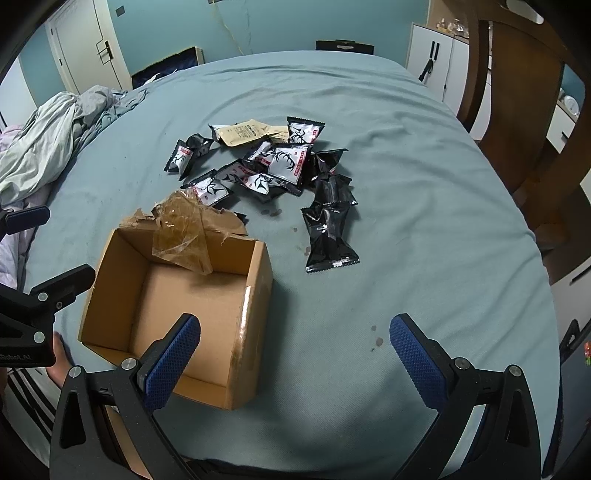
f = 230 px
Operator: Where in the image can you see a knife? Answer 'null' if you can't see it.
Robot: null
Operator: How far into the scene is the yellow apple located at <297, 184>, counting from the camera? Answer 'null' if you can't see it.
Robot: null
